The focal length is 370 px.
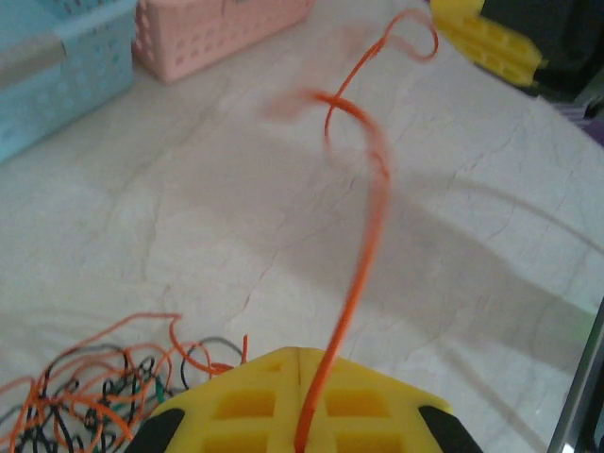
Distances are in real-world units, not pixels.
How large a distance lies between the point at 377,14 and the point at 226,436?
0.491m

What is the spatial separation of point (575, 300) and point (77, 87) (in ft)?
1.470

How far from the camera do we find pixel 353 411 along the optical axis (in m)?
0.072

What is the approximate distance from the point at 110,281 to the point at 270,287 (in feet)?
0.349

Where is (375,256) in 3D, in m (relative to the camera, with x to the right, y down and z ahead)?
(0.064, 0.023, 0.302)

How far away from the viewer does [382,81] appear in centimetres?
39.3

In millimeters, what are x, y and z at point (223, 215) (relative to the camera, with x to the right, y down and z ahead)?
(-56, -9, 281)

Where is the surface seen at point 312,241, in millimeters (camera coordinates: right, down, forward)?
(13, 11, 293)

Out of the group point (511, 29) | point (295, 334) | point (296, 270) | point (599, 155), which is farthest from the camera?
point (599, 155)

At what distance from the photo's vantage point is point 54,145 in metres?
0.269

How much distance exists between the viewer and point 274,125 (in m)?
0.330

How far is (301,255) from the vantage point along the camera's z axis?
11.22 inches

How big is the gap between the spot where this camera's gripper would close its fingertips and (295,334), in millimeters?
171

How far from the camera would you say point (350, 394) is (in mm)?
71

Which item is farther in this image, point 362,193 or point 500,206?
point 500,206

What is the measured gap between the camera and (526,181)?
387 millimetres

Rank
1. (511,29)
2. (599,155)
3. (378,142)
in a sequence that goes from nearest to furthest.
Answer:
(511,29)
(378,142)
(599,155)

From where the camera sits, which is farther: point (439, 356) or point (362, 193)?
point (362, 193)

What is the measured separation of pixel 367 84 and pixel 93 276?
31.0 cm

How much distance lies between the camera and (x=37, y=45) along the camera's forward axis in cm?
20.2

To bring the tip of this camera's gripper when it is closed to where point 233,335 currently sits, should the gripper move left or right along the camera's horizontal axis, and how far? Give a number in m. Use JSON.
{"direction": "left", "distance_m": 0.043}

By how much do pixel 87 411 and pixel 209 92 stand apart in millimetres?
257

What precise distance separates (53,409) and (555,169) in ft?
1.637

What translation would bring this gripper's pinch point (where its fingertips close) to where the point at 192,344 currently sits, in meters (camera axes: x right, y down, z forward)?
(-0.068, 0.040, 0.146)

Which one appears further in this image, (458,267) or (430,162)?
(430,162)

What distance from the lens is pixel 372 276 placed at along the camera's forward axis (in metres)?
0.294

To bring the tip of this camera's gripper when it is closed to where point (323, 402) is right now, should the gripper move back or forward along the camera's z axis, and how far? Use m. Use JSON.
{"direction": "back", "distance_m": 0.027}
